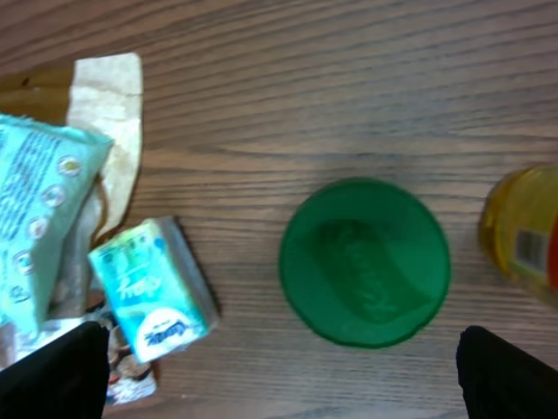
Sideways direction to move the gripper away from the teal packet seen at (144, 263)? Answer: right
Would a 2 inches forward shift leave the gripper's fingertips beyond the teal packet? Answer: no
